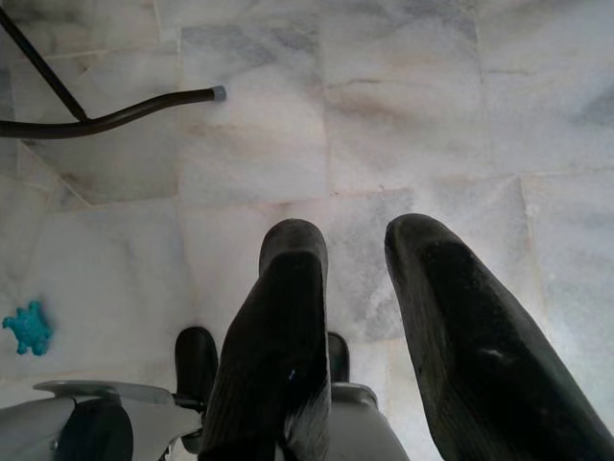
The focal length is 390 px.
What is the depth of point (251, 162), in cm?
68.2
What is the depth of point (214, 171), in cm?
68.5
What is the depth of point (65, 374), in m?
0.65
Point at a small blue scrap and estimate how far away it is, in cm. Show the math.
Position in the image: (28, 328)
Edges: (19, 308), (41, 355)
Apparent size = sqrt((41 - 19)^2 + (355 - 308)^2) = 52 px
Physical size ≈ 9.0 cm
Distance = focal length * physical size / apparent size = 390 * 9.0 / 52 = 67.5 cm
